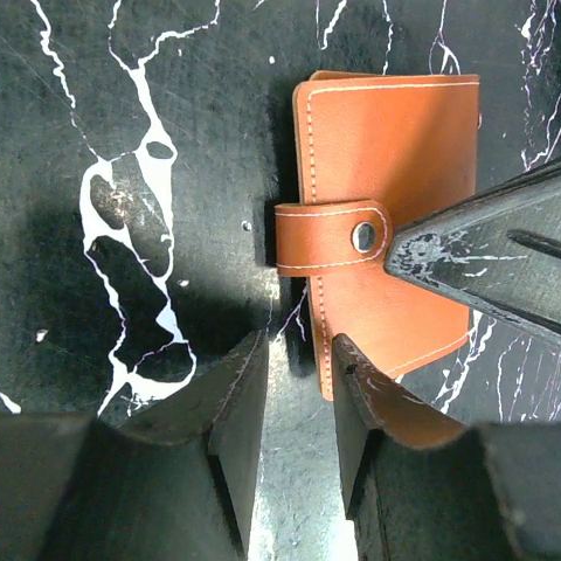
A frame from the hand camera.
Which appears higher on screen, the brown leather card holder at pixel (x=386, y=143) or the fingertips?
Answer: the brown leather card holder at pixel (x=386, y=143)
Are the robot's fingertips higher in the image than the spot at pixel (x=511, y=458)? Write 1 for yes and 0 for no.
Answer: 1
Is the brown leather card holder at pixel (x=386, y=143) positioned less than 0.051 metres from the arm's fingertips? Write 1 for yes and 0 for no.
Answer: 0
